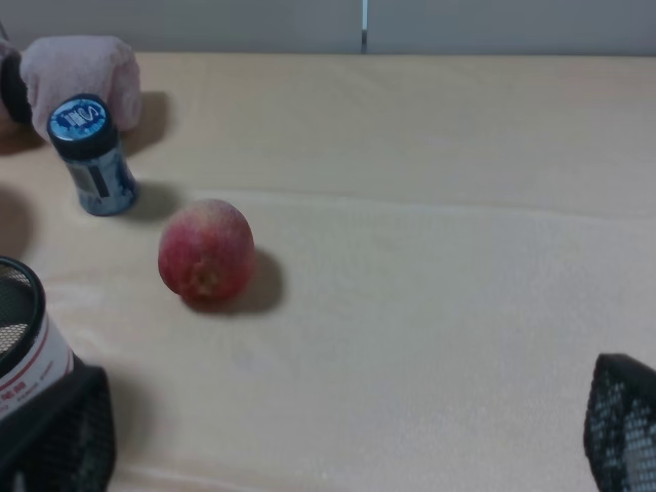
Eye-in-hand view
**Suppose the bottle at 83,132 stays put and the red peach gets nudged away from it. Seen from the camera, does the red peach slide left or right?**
right

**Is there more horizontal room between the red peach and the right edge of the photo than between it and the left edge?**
yes

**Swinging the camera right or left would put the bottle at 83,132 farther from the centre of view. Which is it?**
right

